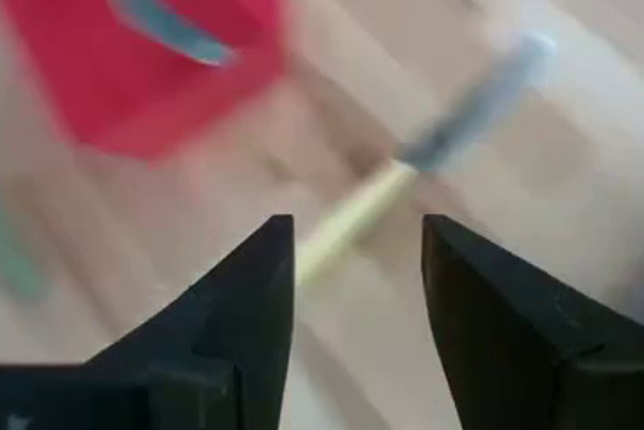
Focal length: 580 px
The remaining forward travel before the fingers are even with the yellow utensil at (363, 215) is 17.5 cm.
